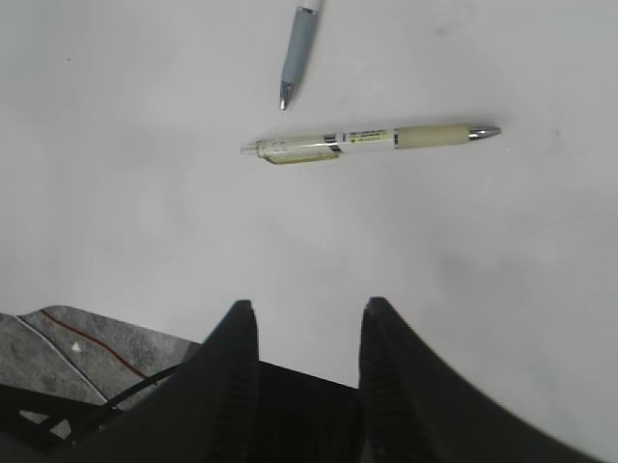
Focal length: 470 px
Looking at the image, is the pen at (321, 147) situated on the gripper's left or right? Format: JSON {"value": "right"}
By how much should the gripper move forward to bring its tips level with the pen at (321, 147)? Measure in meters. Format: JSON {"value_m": 0.169}
